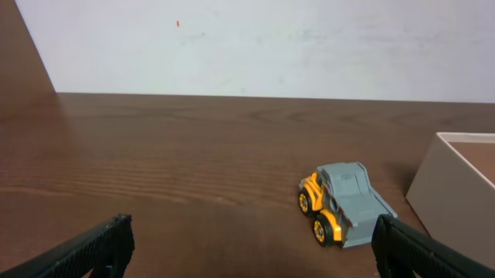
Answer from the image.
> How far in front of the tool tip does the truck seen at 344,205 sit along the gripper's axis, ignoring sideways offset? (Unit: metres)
About 0.118 m, forward only.
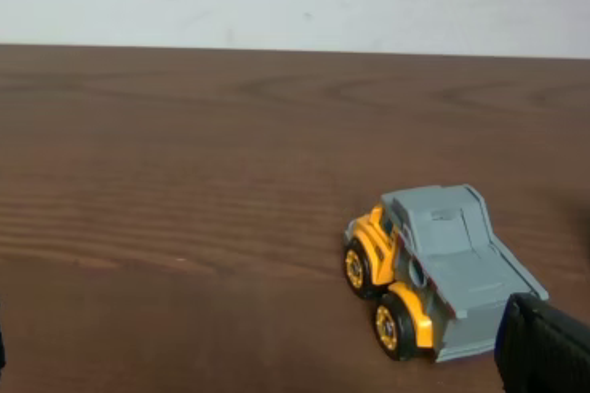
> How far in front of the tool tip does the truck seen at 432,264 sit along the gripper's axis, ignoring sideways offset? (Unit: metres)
About 0.125 m, forward only.
